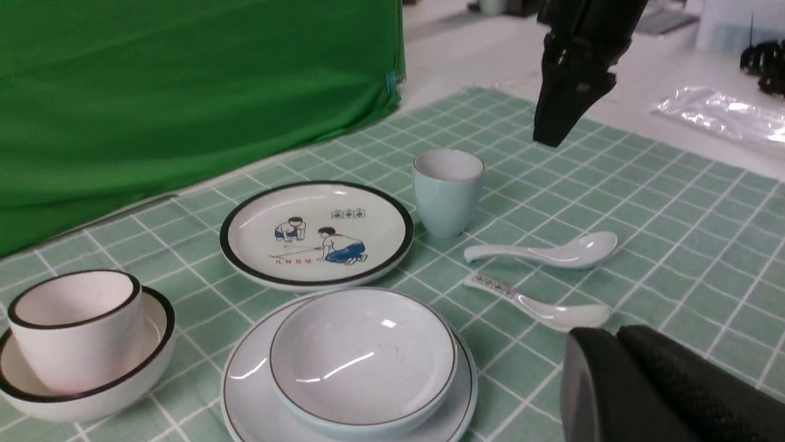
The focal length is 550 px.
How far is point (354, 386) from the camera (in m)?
0.406
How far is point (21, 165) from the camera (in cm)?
53.1
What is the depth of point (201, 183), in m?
0.667
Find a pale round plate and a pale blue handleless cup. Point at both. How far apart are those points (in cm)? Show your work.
Pale round plate: pixel (317, 235), depth ≈ 57.4 cm
Pale blue handleless cup: pixel (448, 169), depth ≈ 58.7 cm
Offset across the image ≈ 15.4 cm
Depth offset = 58.7 - 57.4 = 1.3 cm
Total distance = √(offset across the image² + depth offset²) = √(15.4² + 1.3²) = 15.5 cm
